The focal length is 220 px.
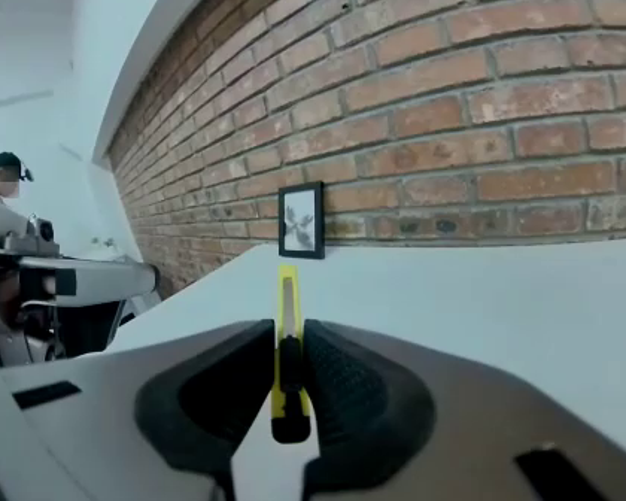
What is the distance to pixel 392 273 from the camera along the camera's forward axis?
0.345 m

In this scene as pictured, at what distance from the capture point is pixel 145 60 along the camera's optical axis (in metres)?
0.462

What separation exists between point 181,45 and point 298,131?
1.772 feet

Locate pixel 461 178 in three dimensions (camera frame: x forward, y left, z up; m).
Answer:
(0.301, -0.229, 0.103)

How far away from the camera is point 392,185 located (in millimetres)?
363

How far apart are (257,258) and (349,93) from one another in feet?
1.314

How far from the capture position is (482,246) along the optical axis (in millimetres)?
327

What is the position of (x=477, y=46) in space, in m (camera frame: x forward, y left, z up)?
(0.197, -0.239, 0.267)

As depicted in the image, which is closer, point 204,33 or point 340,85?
point 340,85

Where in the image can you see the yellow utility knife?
(286, 343)

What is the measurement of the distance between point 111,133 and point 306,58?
4.478 feet

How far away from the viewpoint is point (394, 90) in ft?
0.945

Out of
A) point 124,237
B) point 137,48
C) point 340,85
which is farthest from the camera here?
point 124,237

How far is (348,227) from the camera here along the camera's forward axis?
0.448 meters

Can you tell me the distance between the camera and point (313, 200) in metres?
0.433

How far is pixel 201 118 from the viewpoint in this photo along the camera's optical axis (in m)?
0.537

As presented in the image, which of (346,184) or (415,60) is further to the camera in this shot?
(346,184)

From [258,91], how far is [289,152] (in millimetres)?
162
